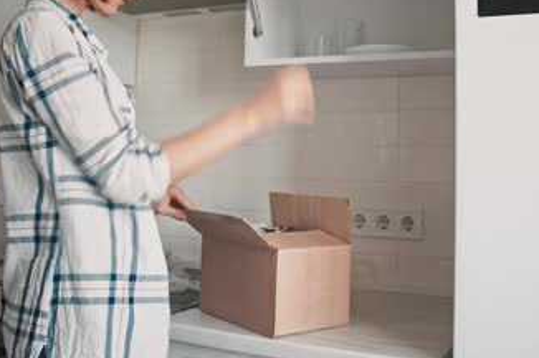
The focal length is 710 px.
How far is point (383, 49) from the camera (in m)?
1.728
